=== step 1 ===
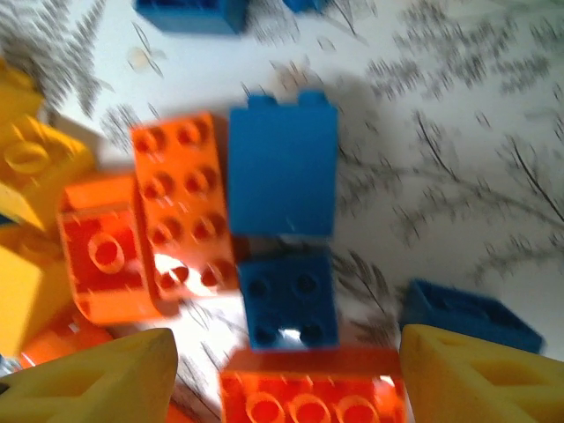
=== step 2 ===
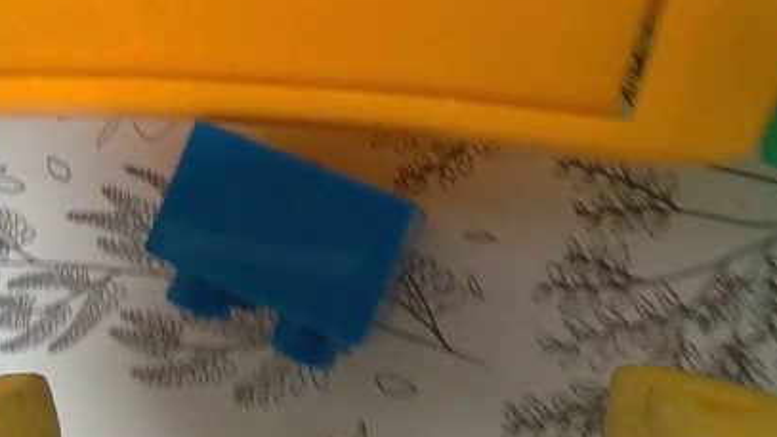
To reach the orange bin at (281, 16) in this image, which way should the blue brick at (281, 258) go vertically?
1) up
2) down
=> 1
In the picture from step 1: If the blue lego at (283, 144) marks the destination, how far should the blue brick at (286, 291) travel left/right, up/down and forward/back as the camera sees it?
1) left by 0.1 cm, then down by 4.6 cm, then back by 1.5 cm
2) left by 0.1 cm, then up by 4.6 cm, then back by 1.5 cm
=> 2
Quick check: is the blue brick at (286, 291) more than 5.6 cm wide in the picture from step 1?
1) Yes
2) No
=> 2
